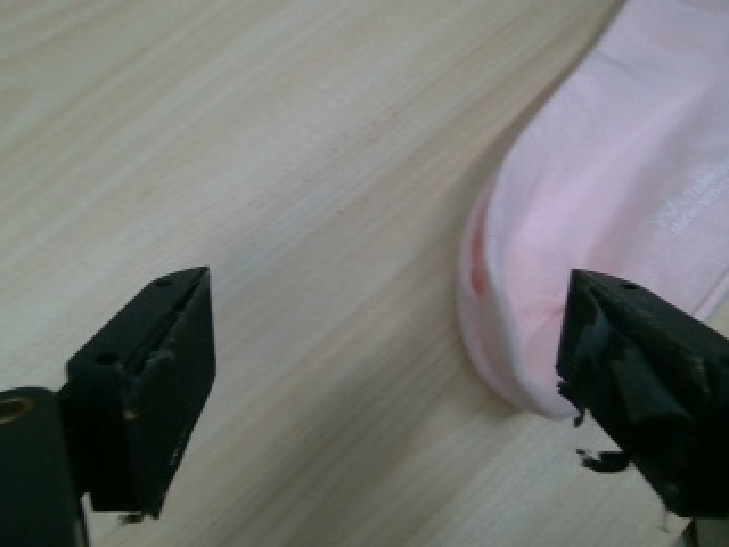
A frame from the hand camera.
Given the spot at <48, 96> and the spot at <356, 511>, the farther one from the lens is the spot at <48, 96>.
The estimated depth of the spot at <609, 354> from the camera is 8.6 centimeters.
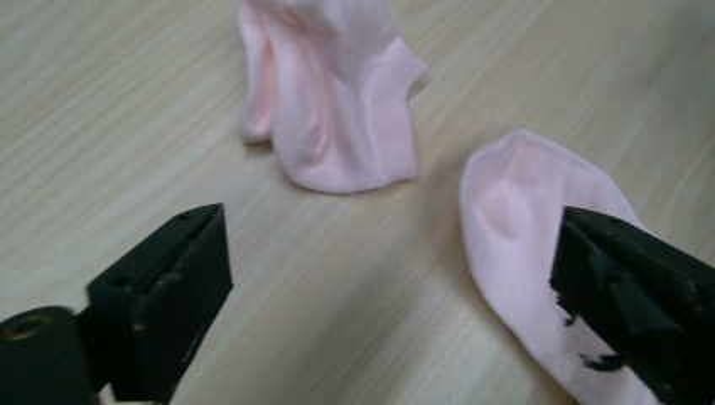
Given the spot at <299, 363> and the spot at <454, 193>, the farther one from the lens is the spot at <454, 193>.
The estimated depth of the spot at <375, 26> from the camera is 16.3 centimeters.
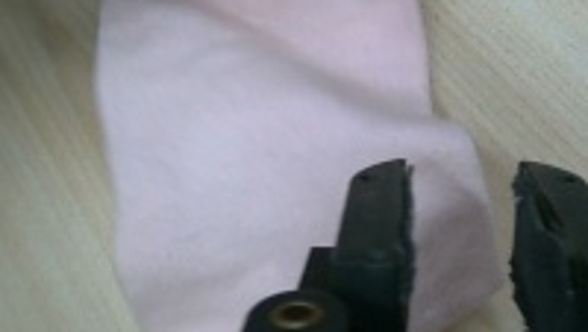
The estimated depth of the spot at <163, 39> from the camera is 16.1 centimeters.
